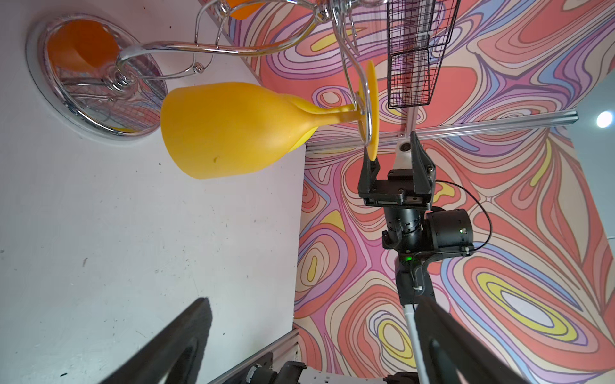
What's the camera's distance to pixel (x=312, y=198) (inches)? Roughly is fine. approximately 39 inches
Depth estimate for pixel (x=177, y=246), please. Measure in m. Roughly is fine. approximately 0.38 meters
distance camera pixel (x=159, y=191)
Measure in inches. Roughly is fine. approximately 14 inches
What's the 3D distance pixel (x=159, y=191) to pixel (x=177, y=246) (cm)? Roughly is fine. approximately 10 centimeters
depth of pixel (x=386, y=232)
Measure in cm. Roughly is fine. approximately 40 centimeters
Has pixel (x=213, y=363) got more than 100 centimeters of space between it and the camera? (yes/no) no
